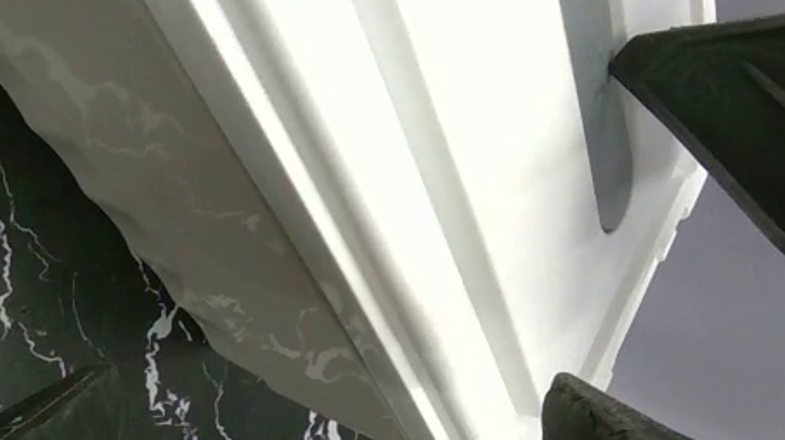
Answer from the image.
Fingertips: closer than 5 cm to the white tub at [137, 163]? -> Nope.
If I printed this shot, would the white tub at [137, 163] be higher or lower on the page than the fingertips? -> Higher.
